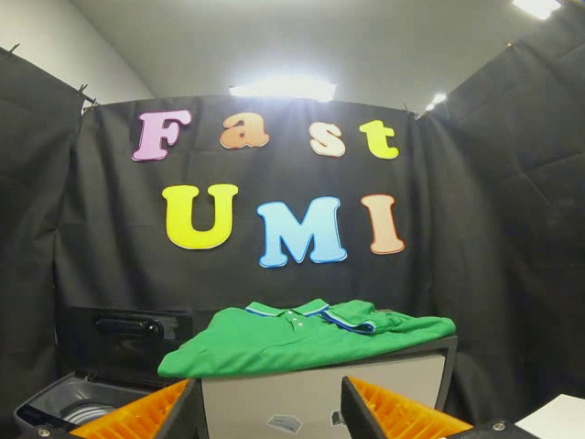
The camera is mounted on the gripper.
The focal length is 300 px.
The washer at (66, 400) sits 43.1 centimetres from the camera.
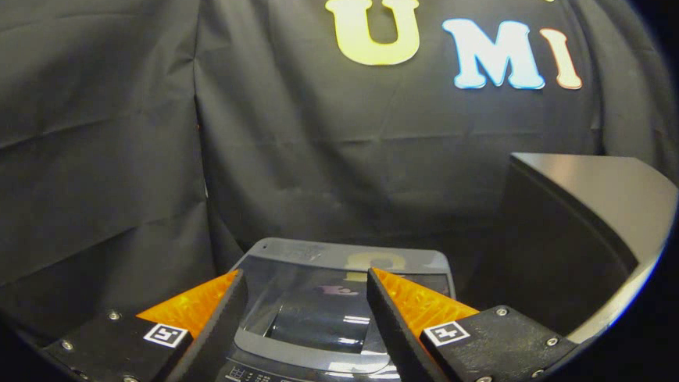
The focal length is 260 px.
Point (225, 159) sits 74.7 centimetres from the camera.
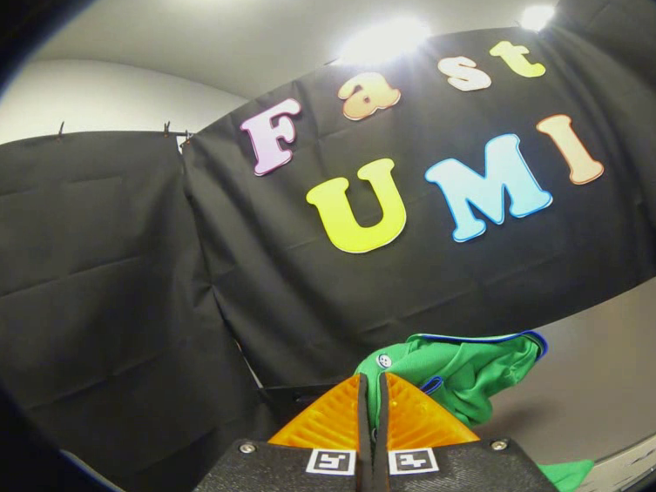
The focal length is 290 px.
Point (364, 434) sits 8.1 centimetres from the camera.
